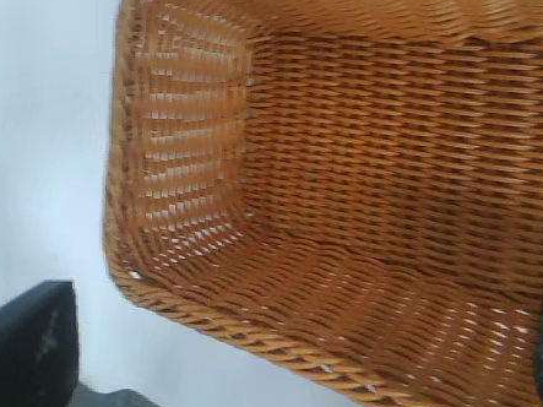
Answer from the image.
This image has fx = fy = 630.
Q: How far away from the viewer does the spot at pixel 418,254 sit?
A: 319 millimeters
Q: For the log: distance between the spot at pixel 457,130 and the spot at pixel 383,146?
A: 42 millimeters
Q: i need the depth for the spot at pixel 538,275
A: 284 millimeters
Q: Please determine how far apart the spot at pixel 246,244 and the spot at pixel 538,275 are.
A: 161 millimeters
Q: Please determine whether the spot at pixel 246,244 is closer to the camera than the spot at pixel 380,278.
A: No
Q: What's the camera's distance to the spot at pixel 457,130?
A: 302 millimeters
